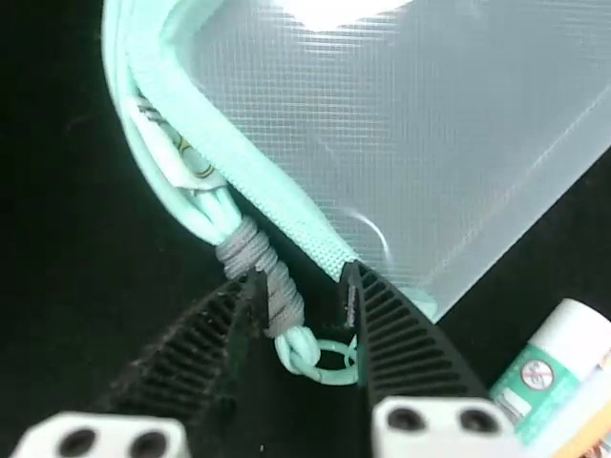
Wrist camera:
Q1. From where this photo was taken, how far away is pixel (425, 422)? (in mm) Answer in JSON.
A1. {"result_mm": 75}

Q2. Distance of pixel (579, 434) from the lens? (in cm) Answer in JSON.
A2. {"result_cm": 15.0}

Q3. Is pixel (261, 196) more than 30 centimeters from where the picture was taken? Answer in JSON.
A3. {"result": false}

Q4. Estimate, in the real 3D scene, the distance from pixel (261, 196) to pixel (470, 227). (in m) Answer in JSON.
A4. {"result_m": 0.080}

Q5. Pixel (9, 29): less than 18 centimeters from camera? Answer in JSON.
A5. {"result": true}

